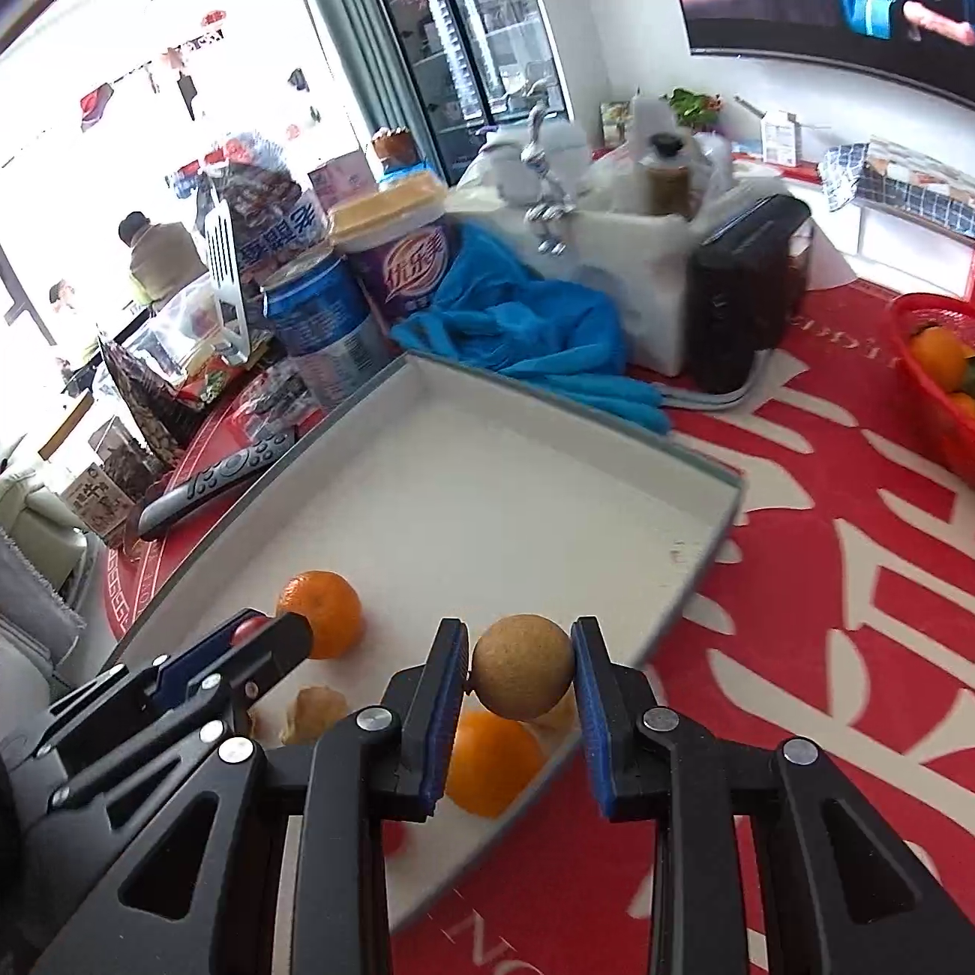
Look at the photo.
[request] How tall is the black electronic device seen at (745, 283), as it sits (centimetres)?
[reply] about 8.7 cm
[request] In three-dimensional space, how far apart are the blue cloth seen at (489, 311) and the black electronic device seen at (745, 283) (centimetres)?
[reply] about 14.1 cm
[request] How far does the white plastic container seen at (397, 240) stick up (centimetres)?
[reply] about 12.7 cm
